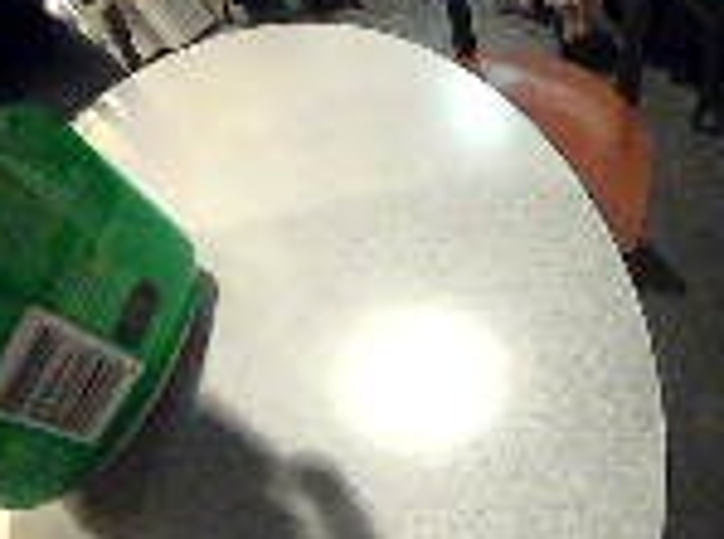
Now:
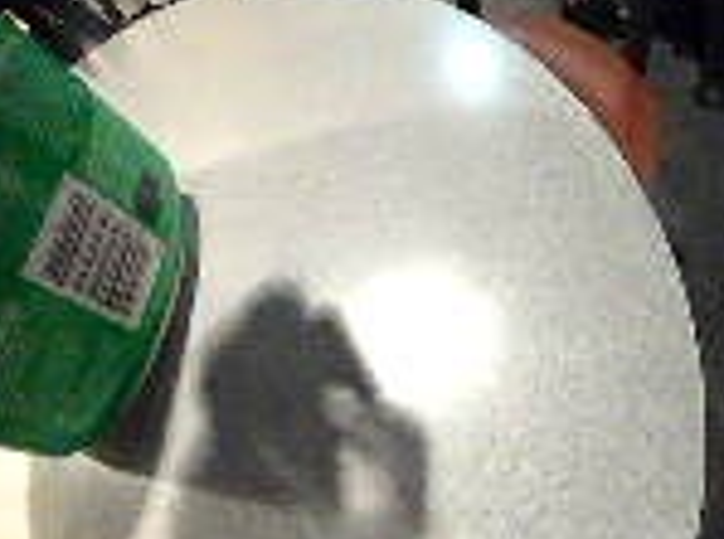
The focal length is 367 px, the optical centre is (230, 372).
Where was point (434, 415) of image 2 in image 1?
[414, 480]
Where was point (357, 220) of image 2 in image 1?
[351, 289]
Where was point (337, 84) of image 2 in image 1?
[340, 152]
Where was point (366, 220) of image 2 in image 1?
[360, 289]
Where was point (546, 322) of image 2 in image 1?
[527, 388]
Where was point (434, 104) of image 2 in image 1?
[430, 172]
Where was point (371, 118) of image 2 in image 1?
[370, 187]
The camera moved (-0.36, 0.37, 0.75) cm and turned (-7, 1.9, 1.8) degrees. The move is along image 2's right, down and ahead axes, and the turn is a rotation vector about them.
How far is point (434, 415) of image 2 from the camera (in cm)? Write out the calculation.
Same point in image 1: (414, 480)
Lens distortion: too large to triangulate
Depth ≈ 7.2 cm
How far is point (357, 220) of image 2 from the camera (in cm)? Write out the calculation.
Same point in image 1: (351, 289)
Lens distortion: too large to triangulate
Depth ≈ 9.4 cm
